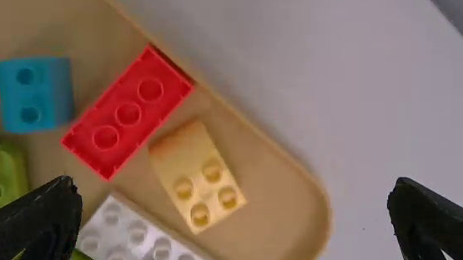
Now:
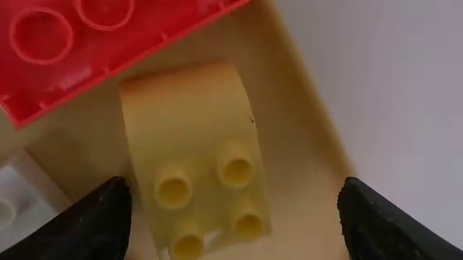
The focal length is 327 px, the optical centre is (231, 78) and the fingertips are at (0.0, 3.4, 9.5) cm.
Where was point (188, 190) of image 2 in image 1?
[193, 190]
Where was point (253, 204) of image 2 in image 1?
[230, 190]
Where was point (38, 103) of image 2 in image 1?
[113, 168]
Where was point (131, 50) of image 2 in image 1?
[146, 131]
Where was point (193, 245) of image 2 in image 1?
[204, 219]
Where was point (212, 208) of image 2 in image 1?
[210, 197]
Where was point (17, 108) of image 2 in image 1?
[105, 173]
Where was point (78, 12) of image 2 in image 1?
[118, 122]
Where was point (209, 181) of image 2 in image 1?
[203, 184]
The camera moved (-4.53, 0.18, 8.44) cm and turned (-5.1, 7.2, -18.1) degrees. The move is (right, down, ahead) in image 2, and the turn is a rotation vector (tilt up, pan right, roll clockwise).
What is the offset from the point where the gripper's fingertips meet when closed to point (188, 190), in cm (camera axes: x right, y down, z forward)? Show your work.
Match in image 1: (193, 190)
Lens distortion: small
Corrected for the turn = (193, 190) rotated by (5.1, -7.2, 18.1) degrees = (124, 138)
Shift in x = 124 - 188 = -64 px
Pixels from centre = 124 - 231 = -107 px
Depth = (focal length * move right - pixels from centre * move ahead) / shift = (327 * (-4.53) - (-107) * 8.44) / (-64) = (-1481.31 - (-903.08)) / (-64) = -578.23 / (-64) = 9.0 cm
Right of the camera = (x - centre x) * depth / focal length = (188 - 231) * 9.0 / 327 = -1.2 cm
Down from the camera = (y - centre y) * depth / focal length = (190 - 78) * 9.0 / 327 = 3.1 cm
Offset = (right, down, depth) - fingertips = (-1.2, 3.1, 9.0) - (0.0, 3.4, 9.5) = (-1.2, -0.3, -0.5) cm
Between the fingers? yes
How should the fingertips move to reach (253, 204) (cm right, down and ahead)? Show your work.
Match in image 1: (230, 190)
Lens distortion: small
Corrected for the turn = (230, 190) rotated by (5.1, -7.2, 18.1) degrees = (160, 148)
Shift in x = 160 - 253 = -93 px
Pixels from centre = 160 - 231 = -71 px
Depth = (focal length * move right - pixels from centre * move ahead) / shift = (327 * (-4.53) - (-71) * 8.44) / (-93) = (-1481.31 - (-599.24)) / (-93) = -882.07 / (-93) = 9.5 cm
Right of the camera = (x - centre x) * depth / focal length = (253 - 231) * 9.5 / 327 = 0.6 cm
Down from the camera = (y - centre y) * depth / focal length = (204 - 78) * 9.5 / 327 = 3.7 cm
Offset = (right, down, depth) - fingertips = (0.6, 3.7, 9.5) - (0.0, 3.4, 9.5) = (0.6, 0.3, 0.0) cm
Between the fingers? yes
